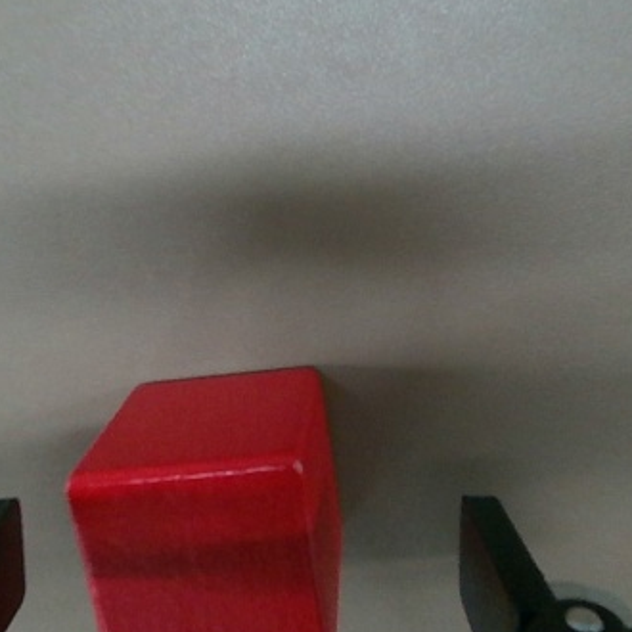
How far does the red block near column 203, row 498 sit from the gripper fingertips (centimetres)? 2.8 centimetres.
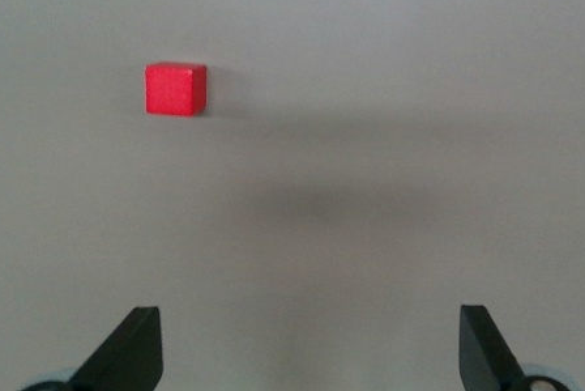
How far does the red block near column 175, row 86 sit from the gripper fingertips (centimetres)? 38.7 centimetres.
